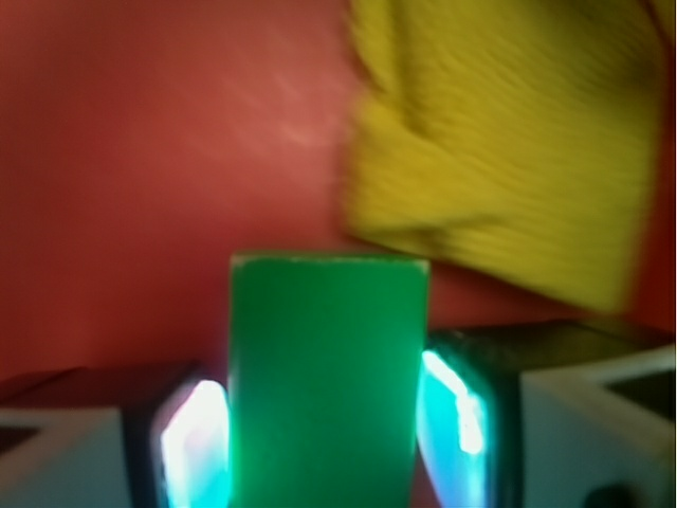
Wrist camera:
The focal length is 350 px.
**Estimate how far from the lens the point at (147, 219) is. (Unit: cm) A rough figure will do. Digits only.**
8

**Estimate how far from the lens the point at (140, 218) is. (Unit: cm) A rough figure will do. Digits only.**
8

